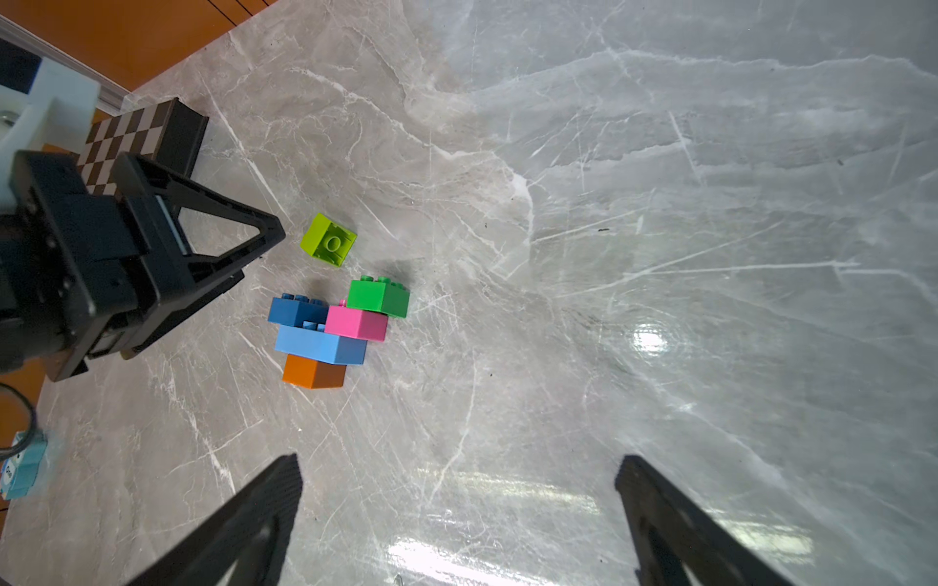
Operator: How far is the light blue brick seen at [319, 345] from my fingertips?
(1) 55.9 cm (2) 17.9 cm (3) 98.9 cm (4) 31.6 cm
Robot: (2) 17.9 cm
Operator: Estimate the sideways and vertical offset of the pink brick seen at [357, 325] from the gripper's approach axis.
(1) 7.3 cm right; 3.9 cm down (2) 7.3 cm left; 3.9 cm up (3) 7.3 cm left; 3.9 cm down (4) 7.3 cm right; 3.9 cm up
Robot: (3) 7.3 cm left; 3.9 cm down
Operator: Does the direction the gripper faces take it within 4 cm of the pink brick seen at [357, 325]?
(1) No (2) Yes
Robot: (1) No
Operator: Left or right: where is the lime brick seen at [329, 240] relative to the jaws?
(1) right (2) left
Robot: (2) left
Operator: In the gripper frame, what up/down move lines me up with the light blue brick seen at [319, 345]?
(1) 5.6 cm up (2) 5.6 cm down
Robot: (2) 5.6 cm down
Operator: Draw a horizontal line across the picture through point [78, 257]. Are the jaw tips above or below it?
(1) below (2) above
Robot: (1) below
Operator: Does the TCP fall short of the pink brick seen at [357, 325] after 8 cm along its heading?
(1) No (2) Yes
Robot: (2) Yes
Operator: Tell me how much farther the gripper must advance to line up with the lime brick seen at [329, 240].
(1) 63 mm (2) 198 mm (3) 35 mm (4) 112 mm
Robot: (2) 198 mm
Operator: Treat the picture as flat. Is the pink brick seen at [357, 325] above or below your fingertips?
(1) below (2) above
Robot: (2) above
